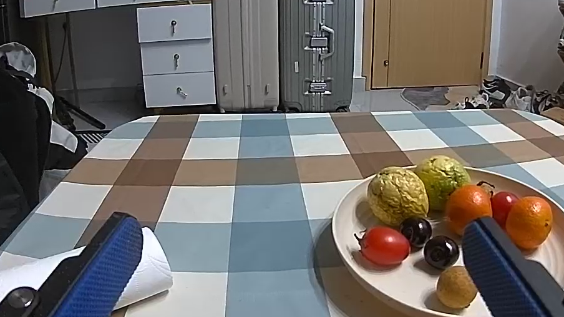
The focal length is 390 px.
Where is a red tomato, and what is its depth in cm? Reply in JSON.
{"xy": [382, 246], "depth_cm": 26.8}
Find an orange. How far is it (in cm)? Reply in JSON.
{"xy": [531, 218], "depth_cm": 26.8}
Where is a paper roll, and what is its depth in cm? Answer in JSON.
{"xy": [153, 277], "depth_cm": 22.7}
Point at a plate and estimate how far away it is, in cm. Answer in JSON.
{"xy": [406, 285], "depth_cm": 25.2}
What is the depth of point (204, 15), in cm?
183.9
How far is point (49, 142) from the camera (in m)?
0.693
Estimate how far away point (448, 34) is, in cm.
265.4
